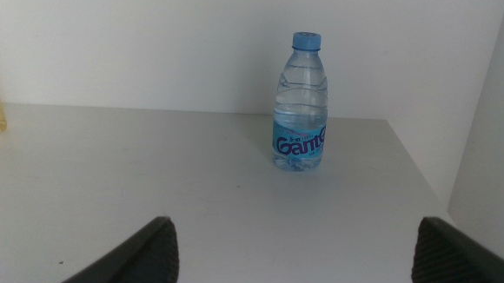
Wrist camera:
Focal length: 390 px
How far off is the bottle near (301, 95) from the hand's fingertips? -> About 14.2 in.
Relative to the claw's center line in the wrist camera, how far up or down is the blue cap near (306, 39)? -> 0.8 in up.
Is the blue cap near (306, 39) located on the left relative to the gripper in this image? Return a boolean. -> False
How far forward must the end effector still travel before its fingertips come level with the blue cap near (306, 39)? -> About 14.6 in.
